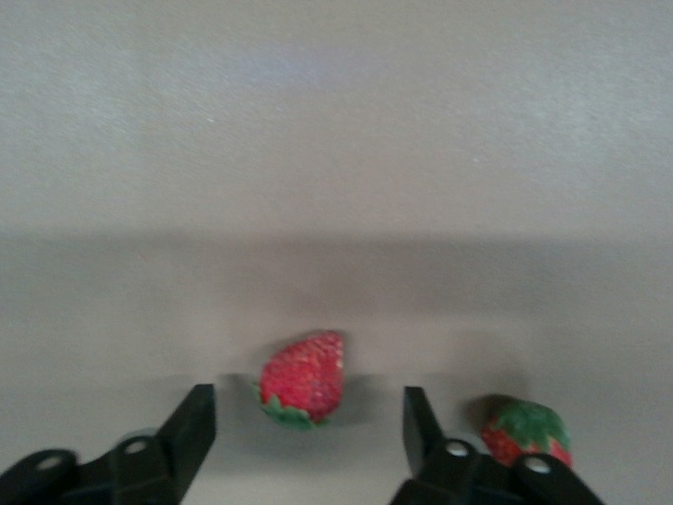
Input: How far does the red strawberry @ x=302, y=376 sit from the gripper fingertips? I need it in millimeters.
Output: approximately 26 millimeters
